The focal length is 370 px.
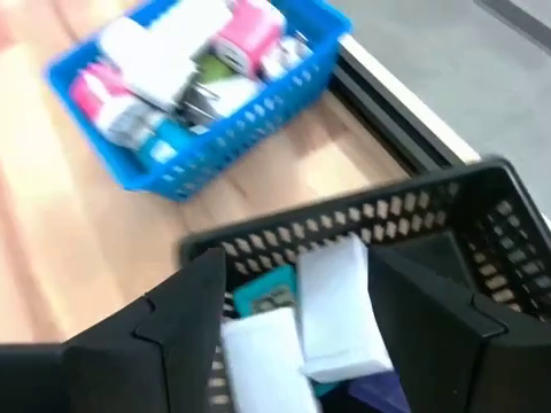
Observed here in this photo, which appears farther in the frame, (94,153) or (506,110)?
(506,110)

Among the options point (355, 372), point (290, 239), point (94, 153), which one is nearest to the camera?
point (355, 372)

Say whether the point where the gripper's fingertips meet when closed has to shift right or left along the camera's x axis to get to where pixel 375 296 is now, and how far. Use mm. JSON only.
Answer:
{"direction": "right", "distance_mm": 18}

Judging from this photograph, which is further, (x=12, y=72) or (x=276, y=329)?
(x=12, y=72)

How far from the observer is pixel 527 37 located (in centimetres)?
125.6

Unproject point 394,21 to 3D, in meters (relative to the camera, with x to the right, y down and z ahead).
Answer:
(0.429, -0.670, 1.352)

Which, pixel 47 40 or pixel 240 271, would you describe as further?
pixel 47 40

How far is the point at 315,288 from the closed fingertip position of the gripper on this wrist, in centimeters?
7.5

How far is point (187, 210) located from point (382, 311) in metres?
0.17

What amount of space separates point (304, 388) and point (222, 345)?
1.61 inches

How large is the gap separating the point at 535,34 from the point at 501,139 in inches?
17.62

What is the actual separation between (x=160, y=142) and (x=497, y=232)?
0.581 feet

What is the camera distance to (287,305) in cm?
19.0

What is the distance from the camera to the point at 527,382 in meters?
0.05

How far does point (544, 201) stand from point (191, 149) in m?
1.15

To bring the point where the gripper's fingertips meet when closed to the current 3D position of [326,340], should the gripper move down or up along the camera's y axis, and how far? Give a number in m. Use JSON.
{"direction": "down", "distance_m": 0.040}

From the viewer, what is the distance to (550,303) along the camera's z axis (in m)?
0.15

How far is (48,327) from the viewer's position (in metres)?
0.22

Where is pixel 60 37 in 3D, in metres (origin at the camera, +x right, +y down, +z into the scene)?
(-0.185, -0.146, 0.316)

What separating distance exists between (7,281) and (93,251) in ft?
0.19

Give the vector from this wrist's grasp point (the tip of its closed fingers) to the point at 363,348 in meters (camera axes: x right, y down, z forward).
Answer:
(0.027, 0.040, 0.045)

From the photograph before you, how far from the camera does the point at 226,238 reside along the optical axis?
0.560 feet

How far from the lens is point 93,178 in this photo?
0.25m

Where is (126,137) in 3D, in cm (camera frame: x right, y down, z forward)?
(-8.4, -3.9, 20.9)

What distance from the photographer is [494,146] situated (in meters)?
1.11

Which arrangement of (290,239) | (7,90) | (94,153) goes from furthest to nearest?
(7,90) → (94,153) → (290,239)

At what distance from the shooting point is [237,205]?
0.23m
